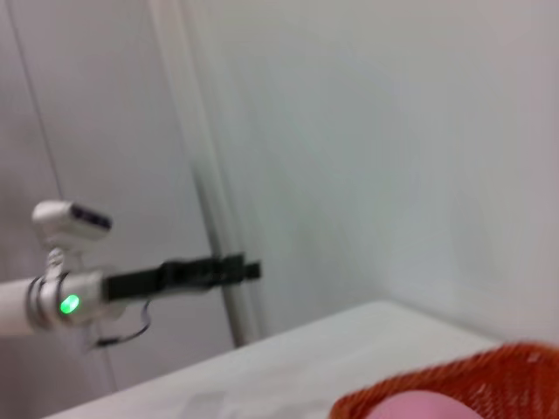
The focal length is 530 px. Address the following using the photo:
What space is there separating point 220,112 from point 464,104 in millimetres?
836

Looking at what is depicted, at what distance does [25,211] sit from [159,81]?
1.472ft

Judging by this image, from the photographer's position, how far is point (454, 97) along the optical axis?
65.7cm

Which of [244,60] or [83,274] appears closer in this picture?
[83,274]

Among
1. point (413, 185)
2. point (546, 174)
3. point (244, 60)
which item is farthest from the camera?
point (244, 60)

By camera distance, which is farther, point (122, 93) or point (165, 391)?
point (122, 93)

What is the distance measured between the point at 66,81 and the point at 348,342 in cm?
91.2

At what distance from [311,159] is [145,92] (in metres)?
0.551

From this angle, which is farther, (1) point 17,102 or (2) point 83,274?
(1) point 17,102

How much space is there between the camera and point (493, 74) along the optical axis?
59.7 centimetres

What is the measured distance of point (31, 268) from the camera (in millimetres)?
1244

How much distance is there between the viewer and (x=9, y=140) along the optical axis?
120.6cm

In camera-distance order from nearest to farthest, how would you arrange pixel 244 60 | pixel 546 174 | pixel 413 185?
pixel 546 174, pixel 413 185, pixel 244 60

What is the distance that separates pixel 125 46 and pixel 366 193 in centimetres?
77.4

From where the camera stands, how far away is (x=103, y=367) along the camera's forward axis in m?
1.377

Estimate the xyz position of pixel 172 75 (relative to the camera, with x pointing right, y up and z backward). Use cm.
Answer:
(-30.4, 36.5, -143.2)

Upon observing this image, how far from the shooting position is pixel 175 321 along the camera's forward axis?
146.5cm

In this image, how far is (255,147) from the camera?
123.5 centimetres

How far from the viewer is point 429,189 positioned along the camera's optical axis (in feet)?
2.434

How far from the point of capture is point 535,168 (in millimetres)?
578

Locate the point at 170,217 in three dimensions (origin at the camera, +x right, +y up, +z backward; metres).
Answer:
(-0.302, -0.019, -1.392)

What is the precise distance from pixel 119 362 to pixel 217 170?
22.94 inches

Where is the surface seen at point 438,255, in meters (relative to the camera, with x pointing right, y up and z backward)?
(0.220, -0.064, -0.764)
